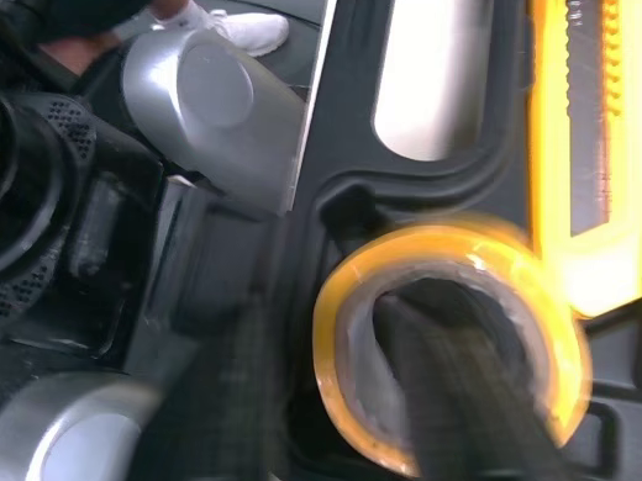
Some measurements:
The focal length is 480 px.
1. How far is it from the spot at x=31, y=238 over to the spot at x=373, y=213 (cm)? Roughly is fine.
16 cm
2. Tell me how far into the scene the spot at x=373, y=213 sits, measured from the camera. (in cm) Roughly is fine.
12 cm
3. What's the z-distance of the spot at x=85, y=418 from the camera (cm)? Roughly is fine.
24 cm
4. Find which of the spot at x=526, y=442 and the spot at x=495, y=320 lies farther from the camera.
the spot at x=495, y=320
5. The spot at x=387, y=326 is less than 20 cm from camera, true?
yes
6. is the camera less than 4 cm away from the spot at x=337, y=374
no
